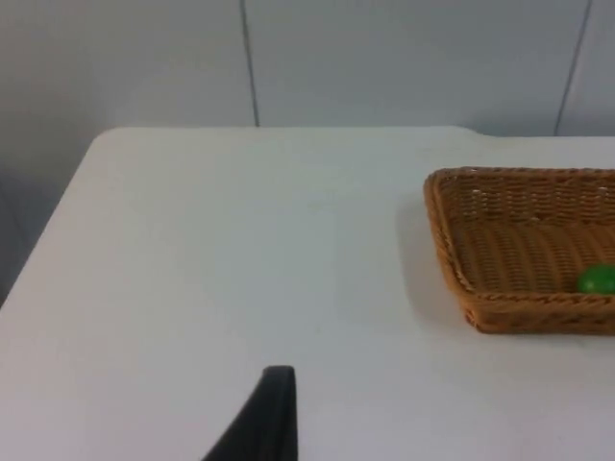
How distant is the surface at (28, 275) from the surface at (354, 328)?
roughly 33.1 cm
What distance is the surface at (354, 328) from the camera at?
roughly 53.8 cm
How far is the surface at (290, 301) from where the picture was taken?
roughly 56.6 cm
